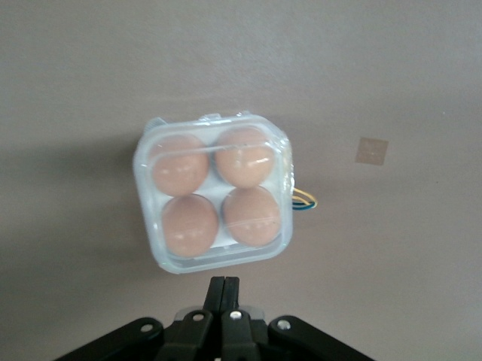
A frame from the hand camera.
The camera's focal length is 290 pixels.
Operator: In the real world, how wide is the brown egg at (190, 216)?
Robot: 4 centimetres
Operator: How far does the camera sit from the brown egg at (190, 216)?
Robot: 20 centimetres
